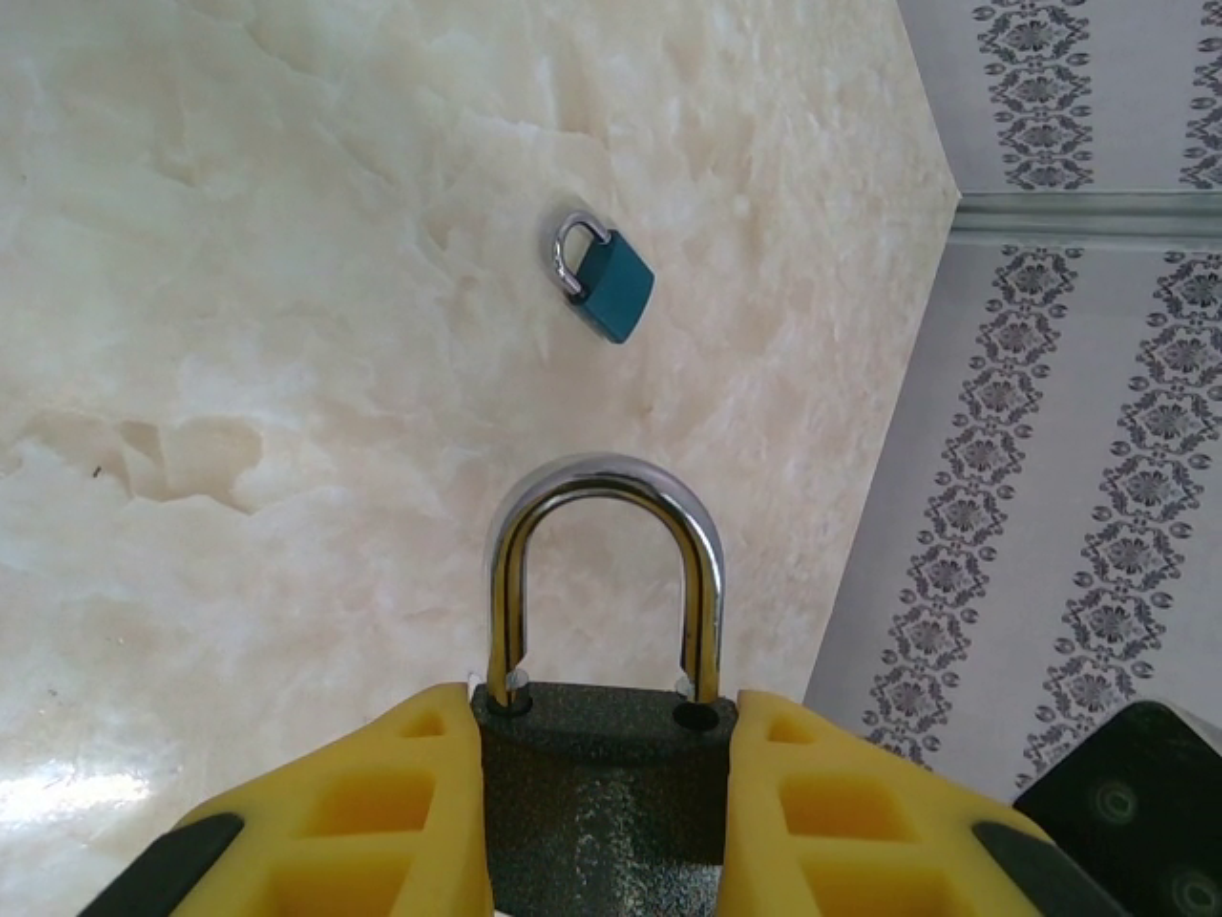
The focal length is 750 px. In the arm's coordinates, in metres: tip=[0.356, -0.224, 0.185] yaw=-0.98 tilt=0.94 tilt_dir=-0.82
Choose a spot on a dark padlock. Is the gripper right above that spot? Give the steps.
Dark padlock: at (604, 778)
Spot straight below the gripper: (73, 469)
Error right in the image: about -0.013 m, after correcting for the viewing angle (in raw pixels, the point is right of the landing spot)
Error up in the image: about 0.008 m, after correcting for the viewing angle (in raw pixels, the point is below the landing spot)
Image right, in the arm's axes = (cos(yaw), sin(yaw)) = (cos(-0.98), sin(-0.98)) = (0.557, -0.830)
Image up, in the arm's axes = (-sin(yaw), cos(yaw)) = (0.830, 0.557)
Move = error right * image right + error up * image up = -0.013 * (0.557, -0.830) + 0.008 * (0.830, 0.557) = (-0.001, 0.015) m
Target = tip + move = (0.356, -0.224) + (-0.001, 0.015) = (0.355, -0.209) m
Distance to move = sqrt((-0.001)^2 + 0.015^2) = 0.015 m
Lined up (within 0.02 m)? 0.015 < 0.02, so yes
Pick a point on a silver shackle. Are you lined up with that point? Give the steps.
Silver shackle: at (608, 476)
Spot straight below the gripper: (73, 469)
Error right in the image: about -0.004 m
Error up in the image: about 0.036 m
Image right, in the arm's axes = (cos(yaw), sin(yaw)) = (cos(-0.98), sin(-0.98)) = (0.557, -0.830)
Image up, in the arm's axes = (-sin(yaw), cos(yaw)) = (0.830, 0.557)
Move = error right * image right + error up * image up = -0.004 * (0.557, -0.830) + 0.036 * (0.830, 0.557) = (0.028, 0.023) m
Target = tip + move = (0.356, -0.224) + (0.028, 0.023) = (0.384, -0.201) m
Distance to move = sqrt(0.028^2 + 0.023^2) = 0.036 m
Lined up (within 0.02 m)? 0.036 >= 0.02, so no
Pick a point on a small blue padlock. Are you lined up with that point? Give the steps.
Small blue padlock: at (608, 287)
Spot straight below the gripper: (73, 469)
Error right in the image: about 0.199 m
Error up in the image: about 0.031 m
Image right, in the arm's axes = (cos(yaw), sin(yaw)) = (cos(-0.98), sin(-0.98)) = (0.557, -0.830)
Image up, in the arm's axes = (-sin(yaw), cos(yaw)) = (0.830, 0.557)
Move = error right * image right + error up * image up = 0.199 * (0.557, -0.830) + 0.031 * (0.830, 0.557) = (0.137, -0.148) m
Target = tip + move = (0.356, -0.224) + (0.137, -0.148) = (0.493, -0.372) m
Distance to move = sqrt(0.137^2 + (-0.148)^2) = 0.202 m
Lined up (within 0.02 m)? 0.202 >= 0.02, so no
